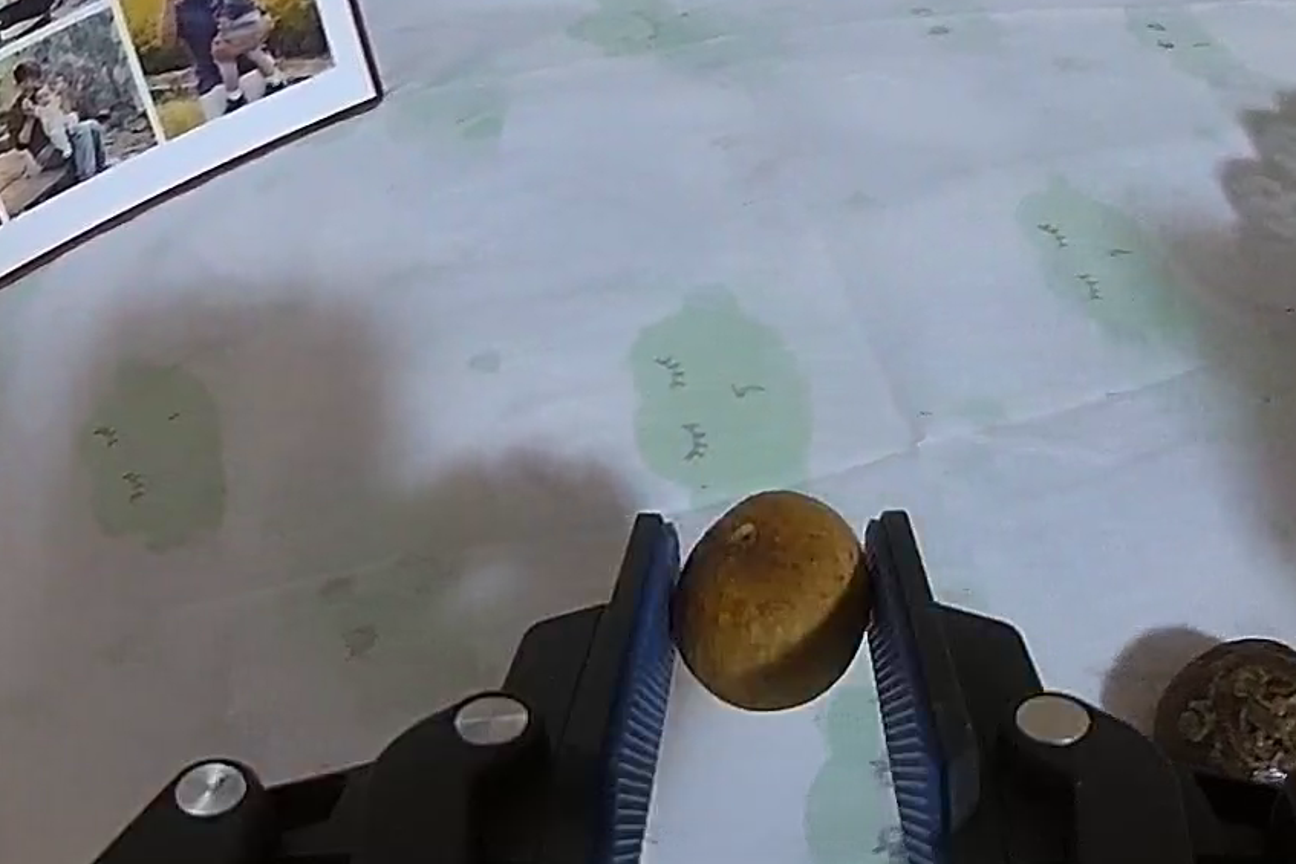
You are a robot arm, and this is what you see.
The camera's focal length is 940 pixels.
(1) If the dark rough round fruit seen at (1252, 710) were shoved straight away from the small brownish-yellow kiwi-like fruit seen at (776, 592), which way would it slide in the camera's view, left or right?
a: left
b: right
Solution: b: right
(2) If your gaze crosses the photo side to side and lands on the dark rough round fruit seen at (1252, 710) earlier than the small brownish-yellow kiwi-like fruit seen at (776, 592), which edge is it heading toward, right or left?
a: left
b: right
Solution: a: left
